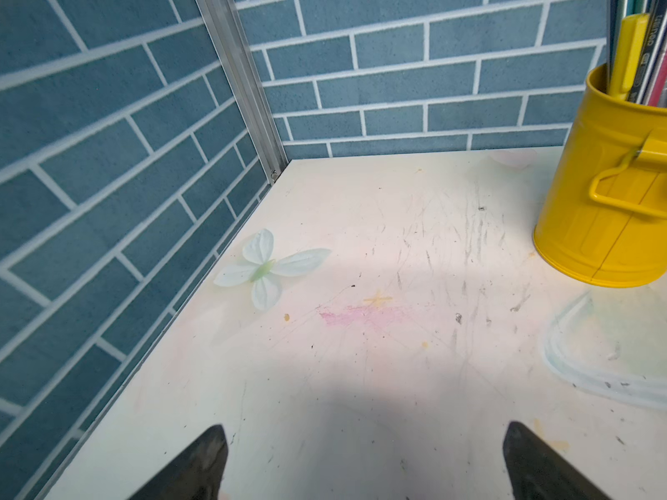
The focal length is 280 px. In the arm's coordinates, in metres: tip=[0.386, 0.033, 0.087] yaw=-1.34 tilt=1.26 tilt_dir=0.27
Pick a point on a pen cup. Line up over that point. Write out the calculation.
Pen cup: pixel (650, 167)
Where the gripper would land: (383, 480)
Error right in the image ≈ 0.158 m
Error up in the image ≈ 0.111 m
Image right, in the arm's axes = (cos(yaw), sin(yaw)) = (cos(-1.34), sin(-1.34)) = (0.229, -0.973)
Image up, in the arm's axes = (-sin(yaw), cos(yaw)) = (0.973, 0.229)
Move = error right × image right + error up × image up = 0.158 × (0.229, -0.973) + 0.111 × (0.973, 0.229) = (0.144, -0.128) m
Goal = tip + move = (0.386, 0.033) + (0.144, -0.128) = (0.530, -0.095) m
Length of the move = √(0.144² + (-0.128)²) = 0.193 m
Already lined up (within 0.02 m)? 0.193 ≥ 0.02, so no
